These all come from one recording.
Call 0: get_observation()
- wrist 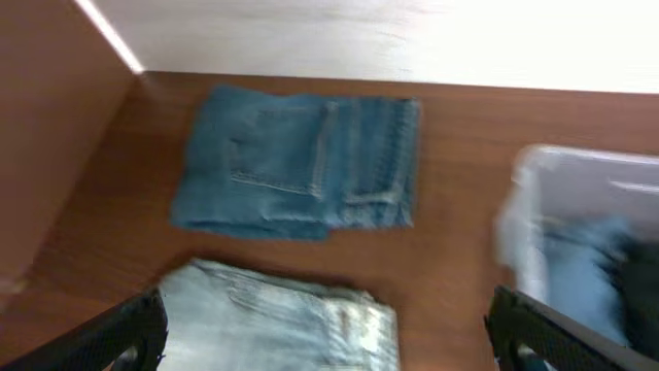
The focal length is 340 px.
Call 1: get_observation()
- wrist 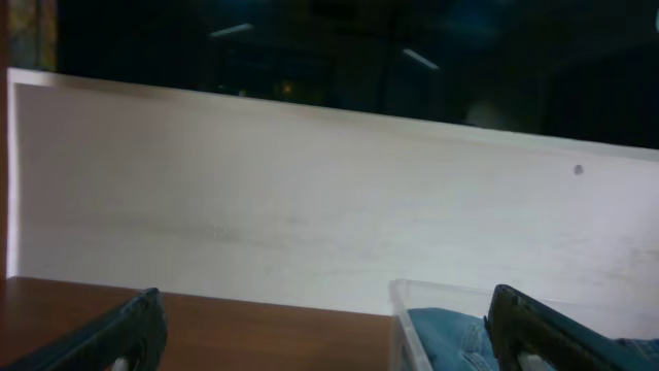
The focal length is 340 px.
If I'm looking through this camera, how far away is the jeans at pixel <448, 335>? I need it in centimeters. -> Roughly 39.2 cm.
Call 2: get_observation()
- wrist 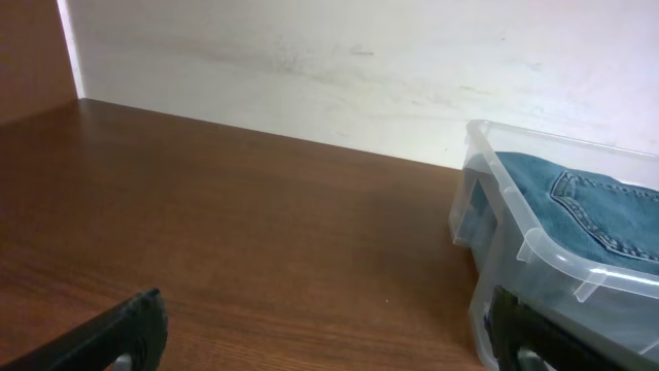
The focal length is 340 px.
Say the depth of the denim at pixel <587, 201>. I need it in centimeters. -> Roughly 32.0 cm.
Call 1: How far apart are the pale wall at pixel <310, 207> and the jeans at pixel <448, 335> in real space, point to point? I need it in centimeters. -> Roughly 33.5 cm.
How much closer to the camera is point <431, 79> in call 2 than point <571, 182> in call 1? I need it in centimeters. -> 8.6 cm.
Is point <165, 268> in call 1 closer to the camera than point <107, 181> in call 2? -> No.
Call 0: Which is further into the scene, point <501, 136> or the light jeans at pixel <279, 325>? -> Point <501, 136>.
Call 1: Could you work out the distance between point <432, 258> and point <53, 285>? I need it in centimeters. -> Roughly 72.7 cm.
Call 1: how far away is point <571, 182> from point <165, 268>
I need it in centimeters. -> Roughly 81.2 cm.
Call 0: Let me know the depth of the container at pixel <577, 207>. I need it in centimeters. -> Roughly 38.5 cm.
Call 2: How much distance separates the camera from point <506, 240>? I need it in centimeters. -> Roughly 27.2 cm.
